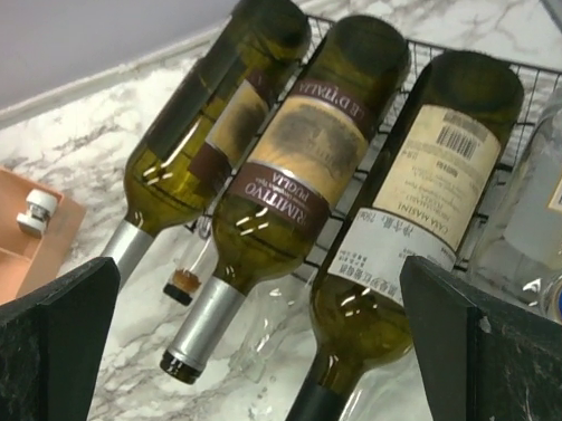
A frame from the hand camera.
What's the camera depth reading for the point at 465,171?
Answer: 29.2 centimetres
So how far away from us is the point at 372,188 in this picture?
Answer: 30.4 centimetres
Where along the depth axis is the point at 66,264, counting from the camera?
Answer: 56.8 centimetres
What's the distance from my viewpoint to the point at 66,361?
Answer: 11.2 centimetres
